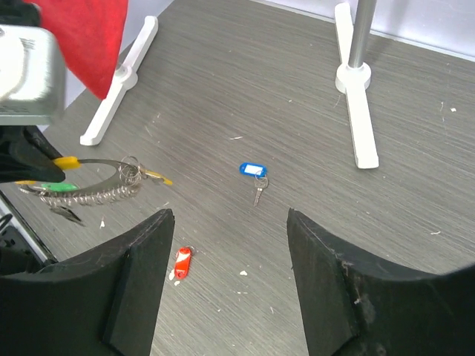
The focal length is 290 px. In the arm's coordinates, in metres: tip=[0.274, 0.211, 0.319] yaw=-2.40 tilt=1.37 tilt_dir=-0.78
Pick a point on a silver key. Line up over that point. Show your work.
Silver key: at (261, 183)
Going straight down, the gripper lands at: (281, 292)
Error right in the image: about -0.020 m
Error up in the image: about 0.171 m
Image right, in the arm's axes = (cos(yaw), sin(yaw)) = (cos(-2.40), sin(-2.40)) = (-0.737, -0.675)
Image up, in the arm's axes = (-sin(yaw), cos(yaw)) = (0.675, -0.737)
Move = error right * image right + error up * image up = -0.020 * (-0.737, -0.675) + 0.171 * (0.675, -0.737) = (0.130, -0.113) m
Target = tip + move = (0.274, 0.211) + (0.130, -0.113) = (0.404, 0.098) m
Length of the move = sqrt(0.130^2 + (-0.113)^2) = 0.172 m
Lined up before the move (within 0.02 m)? 0.172 >= 0.02, so no
